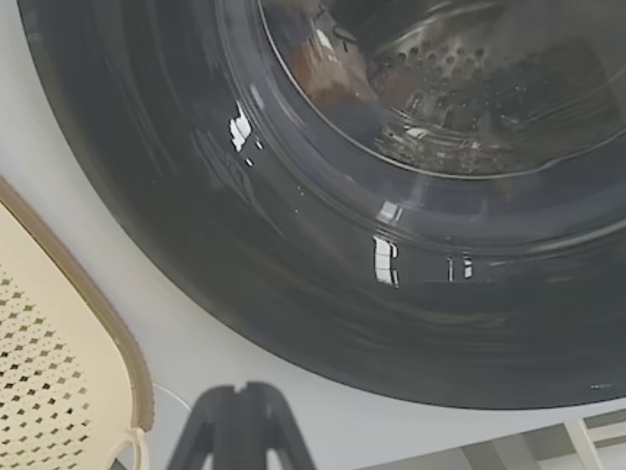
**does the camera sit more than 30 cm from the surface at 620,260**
yes

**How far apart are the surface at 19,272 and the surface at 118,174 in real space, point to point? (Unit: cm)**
Straight line: 12.8 cm.

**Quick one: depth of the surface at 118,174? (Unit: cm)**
Approximately 38.3 cm.

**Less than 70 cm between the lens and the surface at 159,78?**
yes

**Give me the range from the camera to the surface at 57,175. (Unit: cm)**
The surface at 57,175 sits about 42.8 cm away.

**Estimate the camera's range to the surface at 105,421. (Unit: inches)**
Around 17.9 in.

